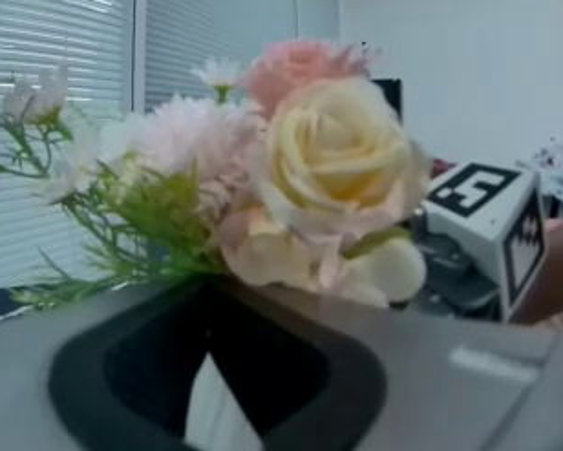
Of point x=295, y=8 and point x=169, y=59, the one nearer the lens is point x=169, y=59.
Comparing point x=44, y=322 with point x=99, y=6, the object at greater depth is point x=99, y=6.
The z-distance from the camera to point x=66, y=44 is 0.34 metres.
